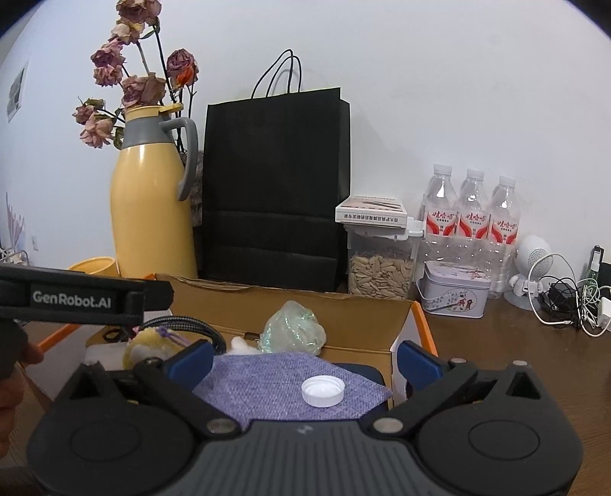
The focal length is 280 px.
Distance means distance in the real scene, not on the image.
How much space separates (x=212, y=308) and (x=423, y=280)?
1.021 ft

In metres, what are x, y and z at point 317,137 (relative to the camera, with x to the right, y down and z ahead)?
(0.017, -0.203, 0.385)

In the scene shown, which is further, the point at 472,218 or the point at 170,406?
the point at 472,218

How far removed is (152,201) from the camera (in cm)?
35.7

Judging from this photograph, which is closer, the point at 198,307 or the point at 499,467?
the point at 499,467

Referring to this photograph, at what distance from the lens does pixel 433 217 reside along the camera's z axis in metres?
0.432

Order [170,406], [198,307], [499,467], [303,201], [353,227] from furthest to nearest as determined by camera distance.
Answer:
[303,201], [353,227], [198,307], [170,406], [499,467]

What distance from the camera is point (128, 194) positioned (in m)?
0.344

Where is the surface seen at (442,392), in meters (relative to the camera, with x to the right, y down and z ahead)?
(0.038, 0.033, 0.068)

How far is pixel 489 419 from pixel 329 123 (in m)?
0.409

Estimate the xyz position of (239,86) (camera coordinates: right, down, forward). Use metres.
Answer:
(-0.140, -0.398, 0.490)

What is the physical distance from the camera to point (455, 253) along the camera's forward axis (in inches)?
17.48

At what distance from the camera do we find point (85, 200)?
745 millimetres

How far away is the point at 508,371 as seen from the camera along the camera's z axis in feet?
0.238

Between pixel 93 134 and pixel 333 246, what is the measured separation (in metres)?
0.495

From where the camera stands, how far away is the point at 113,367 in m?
0.196

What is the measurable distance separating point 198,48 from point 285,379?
71.1 centimetres

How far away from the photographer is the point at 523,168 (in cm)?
39.0

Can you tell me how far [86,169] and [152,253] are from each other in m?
0.690

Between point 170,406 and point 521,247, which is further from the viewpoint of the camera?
point 521,247

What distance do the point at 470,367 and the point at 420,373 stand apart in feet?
0.105

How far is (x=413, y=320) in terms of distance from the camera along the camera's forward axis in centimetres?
26.5

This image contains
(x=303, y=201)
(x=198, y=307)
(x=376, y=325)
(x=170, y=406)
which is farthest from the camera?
(x=303, y=201)
